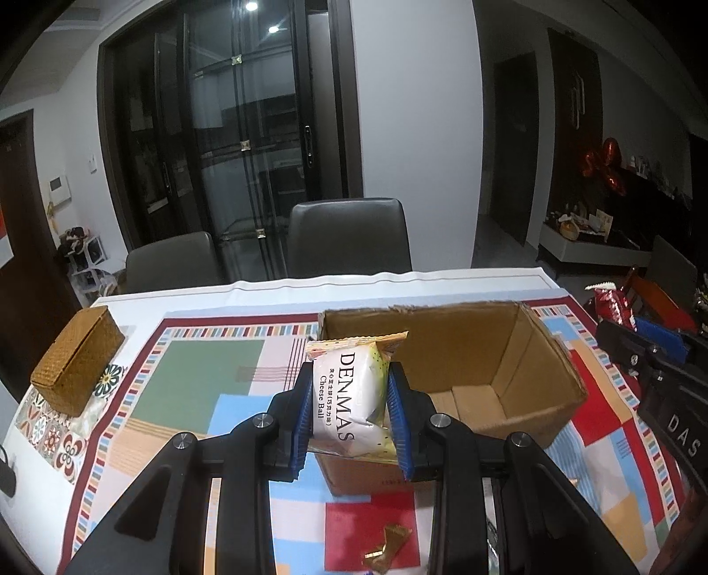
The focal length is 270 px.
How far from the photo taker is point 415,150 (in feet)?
3.554

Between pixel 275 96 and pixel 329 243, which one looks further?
pixel 275 96

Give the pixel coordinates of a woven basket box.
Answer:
(77, 358)

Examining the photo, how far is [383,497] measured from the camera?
24.0 centimetres

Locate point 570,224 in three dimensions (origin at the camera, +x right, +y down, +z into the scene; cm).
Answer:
(177.6, -62.4, 160.9)

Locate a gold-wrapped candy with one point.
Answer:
[390, 546]

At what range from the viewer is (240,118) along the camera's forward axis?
1073mm

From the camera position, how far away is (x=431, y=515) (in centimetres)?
21.6

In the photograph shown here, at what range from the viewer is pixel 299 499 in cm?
24.2

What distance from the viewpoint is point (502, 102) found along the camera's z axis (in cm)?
218.2

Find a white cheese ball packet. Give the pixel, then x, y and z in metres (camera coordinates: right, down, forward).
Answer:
[349,393], at (-0.001, 0.033, 0.093)

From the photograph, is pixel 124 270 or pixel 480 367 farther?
pixel 124 270

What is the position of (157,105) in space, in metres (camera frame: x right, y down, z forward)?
(-1.120, -1.132, 0.962)

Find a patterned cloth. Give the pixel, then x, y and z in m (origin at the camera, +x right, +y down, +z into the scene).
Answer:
(194,376), at (-0.268, 0.129, 0.400)

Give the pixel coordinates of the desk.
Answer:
(398, 281)

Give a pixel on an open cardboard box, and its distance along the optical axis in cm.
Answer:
[522, 367], 26.9 cm

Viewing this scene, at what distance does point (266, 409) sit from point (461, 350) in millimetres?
272

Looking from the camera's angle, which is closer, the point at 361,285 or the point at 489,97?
the point at 361,285

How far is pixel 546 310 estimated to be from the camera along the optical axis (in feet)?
1.563

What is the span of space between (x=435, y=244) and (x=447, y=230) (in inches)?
3.97

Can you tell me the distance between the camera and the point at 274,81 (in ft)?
3.183

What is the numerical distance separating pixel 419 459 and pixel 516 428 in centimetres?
15.0

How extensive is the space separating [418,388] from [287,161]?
127.8 centimetres
